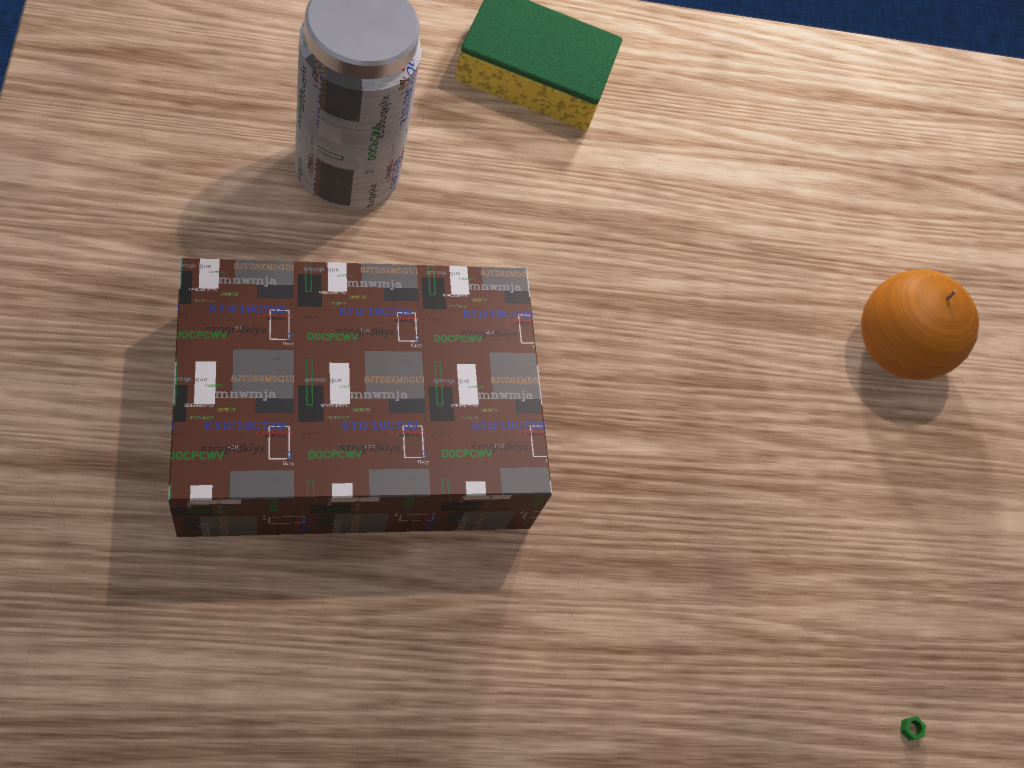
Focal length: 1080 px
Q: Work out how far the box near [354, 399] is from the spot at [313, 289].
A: Somewhere around 77mm.
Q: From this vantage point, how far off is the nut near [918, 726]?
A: It's about 677mm away.
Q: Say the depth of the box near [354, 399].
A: Roughly 633mm from the viewpoint.
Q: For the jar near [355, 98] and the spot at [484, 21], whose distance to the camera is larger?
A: Probably the spot at [484, 21].
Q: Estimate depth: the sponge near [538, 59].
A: About 816mm from the camera.
